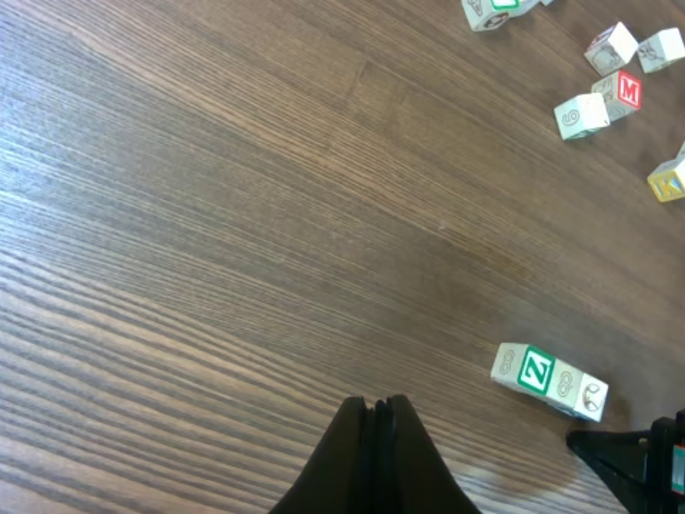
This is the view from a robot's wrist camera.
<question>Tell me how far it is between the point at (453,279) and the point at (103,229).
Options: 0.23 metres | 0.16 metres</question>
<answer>0.23 metres</answer>
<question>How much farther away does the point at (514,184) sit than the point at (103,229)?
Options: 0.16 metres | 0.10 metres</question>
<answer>0.10 metres</answer>
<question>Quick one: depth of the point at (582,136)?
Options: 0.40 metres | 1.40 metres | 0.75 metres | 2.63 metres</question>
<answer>0.40 metres</answer>
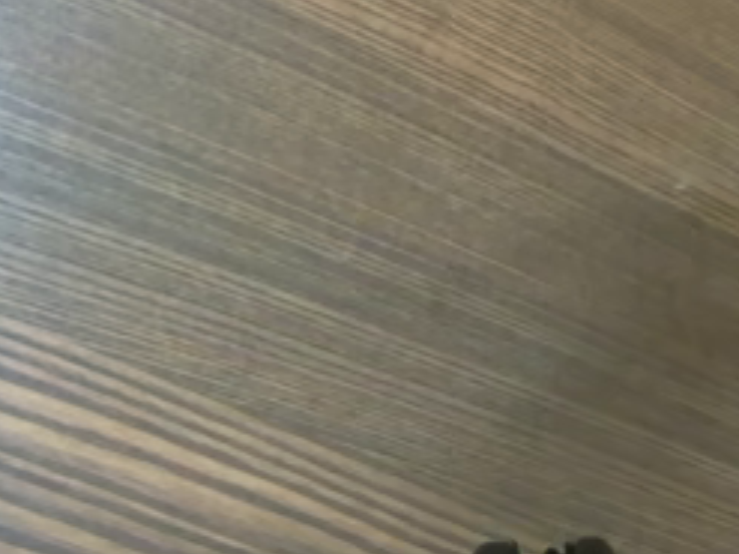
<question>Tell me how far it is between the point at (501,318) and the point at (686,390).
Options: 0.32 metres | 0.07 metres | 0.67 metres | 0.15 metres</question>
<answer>0.07 metres</answer>
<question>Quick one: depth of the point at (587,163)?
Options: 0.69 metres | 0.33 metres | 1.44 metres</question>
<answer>0.33 metres</answer>
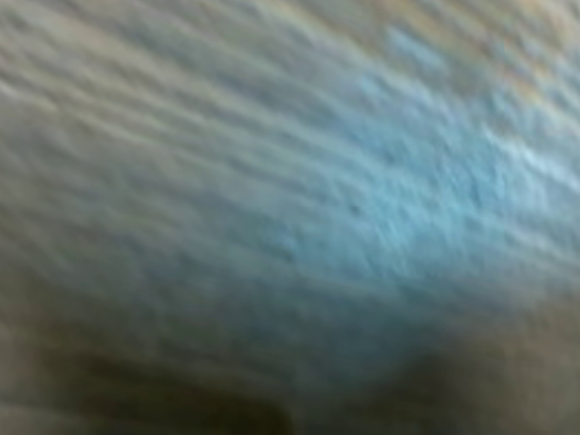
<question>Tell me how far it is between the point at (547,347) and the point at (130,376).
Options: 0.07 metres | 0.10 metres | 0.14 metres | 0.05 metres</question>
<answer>0.07 metres</answer>
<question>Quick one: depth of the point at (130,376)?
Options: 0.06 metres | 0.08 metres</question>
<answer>0.08 metres</answer>
